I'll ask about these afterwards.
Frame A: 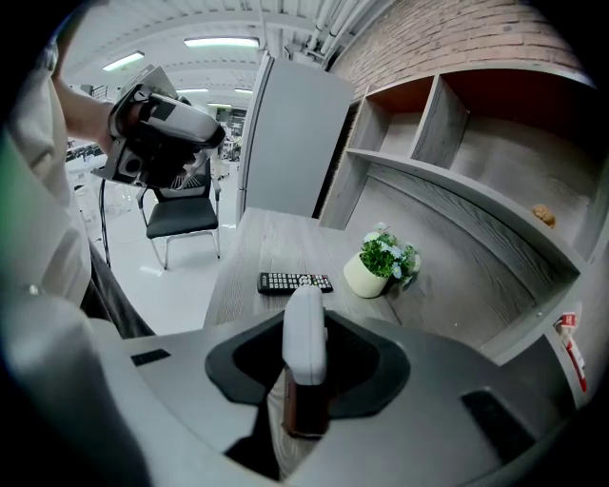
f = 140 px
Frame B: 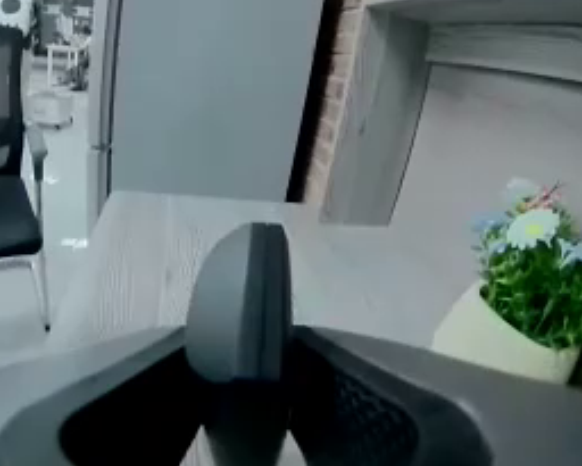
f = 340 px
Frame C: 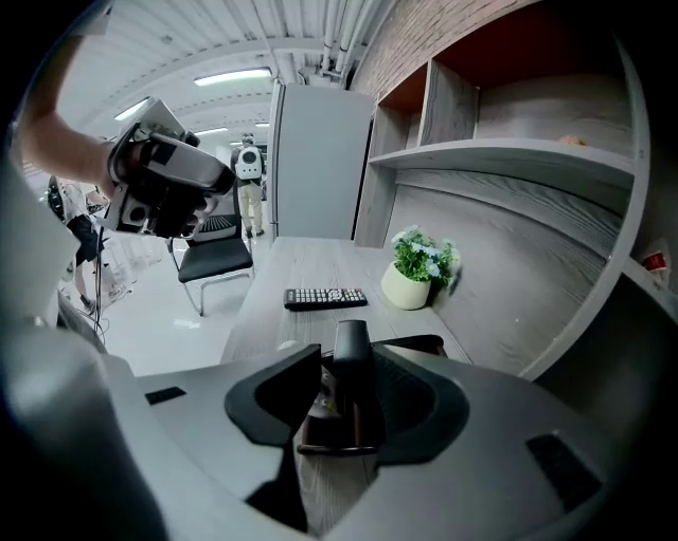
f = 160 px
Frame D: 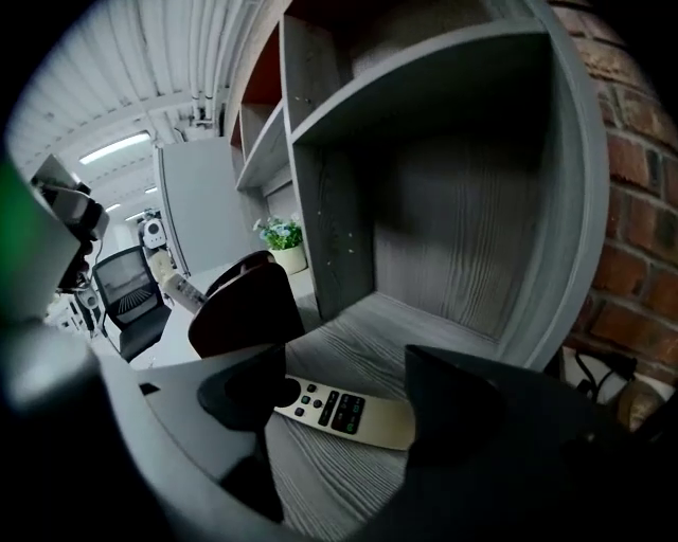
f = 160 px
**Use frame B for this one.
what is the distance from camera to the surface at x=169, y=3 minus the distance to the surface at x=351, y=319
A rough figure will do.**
276 millimetres

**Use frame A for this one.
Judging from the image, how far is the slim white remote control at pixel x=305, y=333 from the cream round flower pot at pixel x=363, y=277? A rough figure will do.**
317 millimetres

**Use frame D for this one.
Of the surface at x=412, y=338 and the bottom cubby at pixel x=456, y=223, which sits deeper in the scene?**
the surface at x=412, y=338

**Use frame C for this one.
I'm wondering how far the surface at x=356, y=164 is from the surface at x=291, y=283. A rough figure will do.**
806 millimetres

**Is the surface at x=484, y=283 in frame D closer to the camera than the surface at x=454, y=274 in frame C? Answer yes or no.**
yes

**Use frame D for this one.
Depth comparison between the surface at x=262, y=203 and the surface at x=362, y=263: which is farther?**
the surface at x=262, y=203

